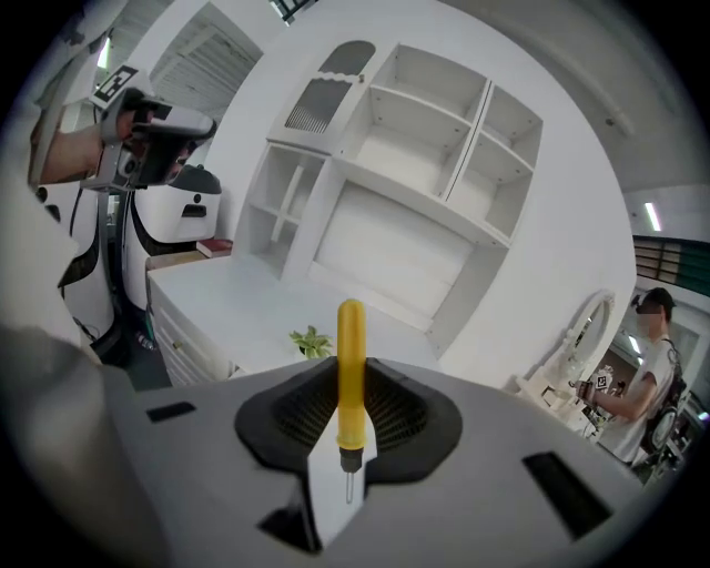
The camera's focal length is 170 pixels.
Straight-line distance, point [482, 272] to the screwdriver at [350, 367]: 69 cm.
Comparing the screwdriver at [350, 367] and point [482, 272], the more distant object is point [482, 272].
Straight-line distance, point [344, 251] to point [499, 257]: 67 cm.
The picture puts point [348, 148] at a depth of 56 cm.
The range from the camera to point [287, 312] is 49 cm.
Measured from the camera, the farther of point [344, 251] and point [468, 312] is point [344, 251].
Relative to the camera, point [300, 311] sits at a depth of 53 cm.
